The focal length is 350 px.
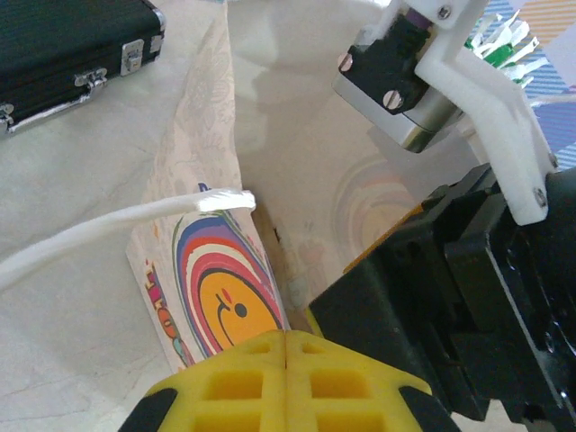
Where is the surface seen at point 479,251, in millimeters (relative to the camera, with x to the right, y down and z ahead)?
(47, 8, 84)

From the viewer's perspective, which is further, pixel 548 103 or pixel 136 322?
pixel 548 103

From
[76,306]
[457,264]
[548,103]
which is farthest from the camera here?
[548,103]

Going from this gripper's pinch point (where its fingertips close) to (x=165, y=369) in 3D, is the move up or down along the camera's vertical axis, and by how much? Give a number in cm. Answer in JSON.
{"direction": "down", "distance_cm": 9.6}

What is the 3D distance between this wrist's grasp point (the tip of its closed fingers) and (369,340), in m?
0.035

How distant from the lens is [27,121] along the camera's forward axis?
325 mm

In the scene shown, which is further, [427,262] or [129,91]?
[129,91]

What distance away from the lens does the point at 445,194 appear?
0.118m

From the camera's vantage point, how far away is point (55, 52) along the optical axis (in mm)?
307

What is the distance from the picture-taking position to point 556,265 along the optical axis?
0.096 meters

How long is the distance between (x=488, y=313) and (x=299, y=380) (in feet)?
0.176

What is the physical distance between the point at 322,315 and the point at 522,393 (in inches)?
2.42

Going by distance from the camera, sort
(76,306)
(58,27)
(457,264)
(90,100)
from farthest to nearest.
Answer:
(90,100), (58,27), (76,306), (457,264)

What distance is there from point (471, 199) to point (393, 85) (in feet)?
0.138

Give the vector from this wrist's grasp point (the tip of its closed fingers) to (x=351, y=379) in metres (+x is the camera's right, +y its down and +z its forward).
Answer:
(0.013, -0.002, -0.022)

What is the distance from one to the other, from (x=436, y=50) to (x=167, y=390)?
0.108 m

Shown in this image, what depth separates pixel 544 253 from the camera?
0.097 m

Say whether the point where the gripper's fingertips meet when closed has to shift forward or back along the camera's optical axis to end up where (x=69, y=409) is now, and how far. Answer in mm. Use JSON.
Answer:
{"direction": "forward", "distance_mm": 171}

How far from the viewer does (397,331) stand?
105mm

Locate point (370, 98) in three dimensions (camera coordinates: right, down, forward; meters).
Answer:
(0.029, -0.040, 0.118)

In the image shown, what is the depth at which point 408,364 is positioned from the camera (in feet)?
0.344

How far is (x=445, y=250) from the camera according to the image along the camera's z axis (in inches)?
3.56

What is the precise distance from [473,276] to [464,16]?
0.226 ft

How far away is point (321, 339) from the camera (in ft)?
0.274

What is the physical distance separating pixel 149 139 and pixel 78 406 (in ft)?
0.853

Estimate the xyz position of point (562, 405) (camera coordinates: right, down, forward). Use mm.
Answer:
(69, 46, 86)
